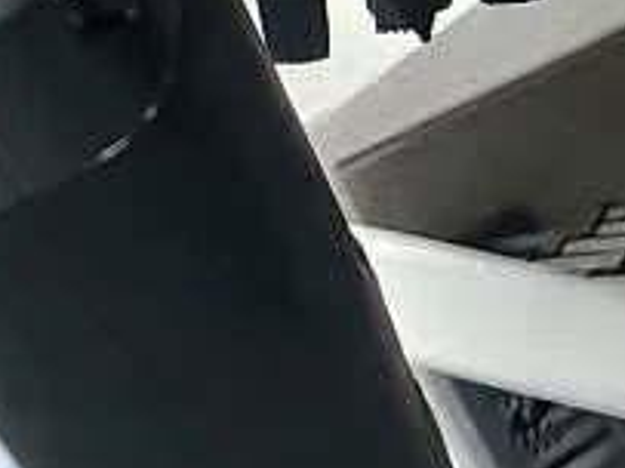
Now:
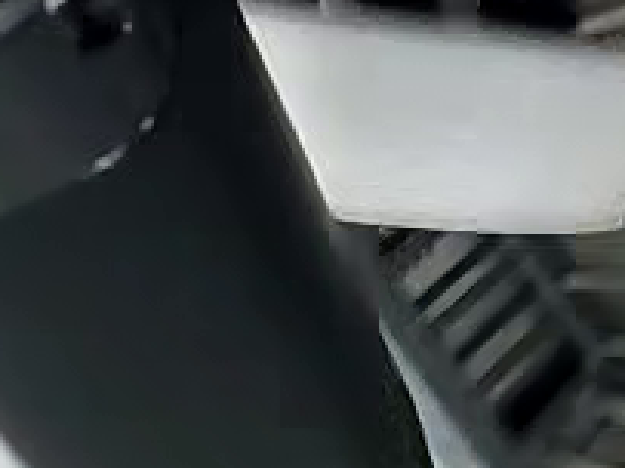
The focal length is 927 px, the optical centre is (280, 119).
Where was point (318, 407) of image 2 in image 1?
on the gripper
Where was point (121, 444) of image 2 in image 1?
on the gripper
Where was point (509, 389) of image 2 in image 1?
out of view
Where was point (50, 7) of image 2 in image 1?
on the gripper
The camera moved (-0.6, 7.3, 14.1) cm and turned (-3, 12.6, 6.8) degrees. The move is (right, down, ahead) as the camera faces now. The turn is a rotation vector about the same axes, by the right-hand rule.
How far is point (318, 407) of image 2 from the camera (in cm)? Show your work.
Same point in image 1: it moves with the camera, so can't triangulate
Depth ≈ 6.2 cm
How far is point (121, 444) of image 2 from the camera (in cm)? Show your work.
Same point in image 1: it moves with the camera, so can't triangulate
Depth ≈ 6.1 cm
